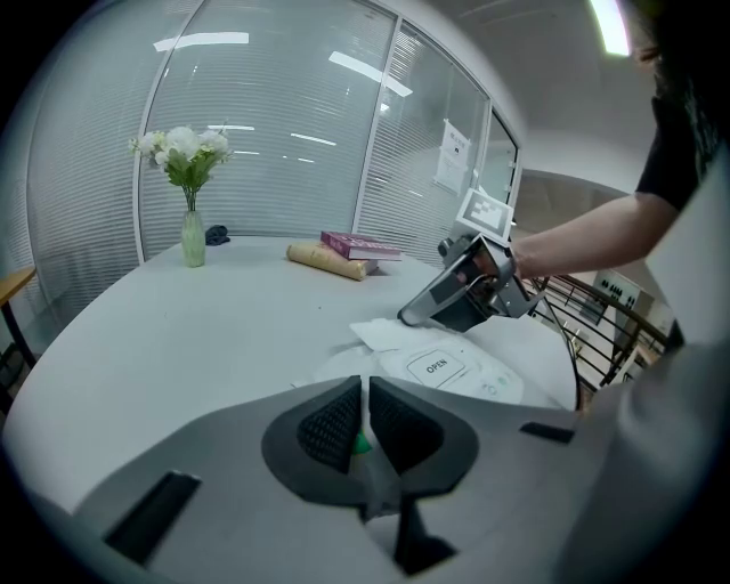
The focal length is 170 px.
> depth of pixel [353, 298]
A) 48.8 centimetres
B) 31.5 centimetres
B
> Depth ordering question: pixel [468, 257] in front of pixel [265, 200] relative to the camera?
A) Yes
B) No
A
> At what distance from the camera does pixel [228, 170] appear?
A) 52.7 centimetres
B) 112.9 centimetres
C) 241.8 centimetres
A
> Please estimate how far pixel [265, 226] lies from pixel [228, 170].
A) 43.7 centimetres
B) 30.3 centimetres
B
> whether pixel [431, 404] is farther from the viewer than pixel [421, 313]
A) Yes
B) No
B
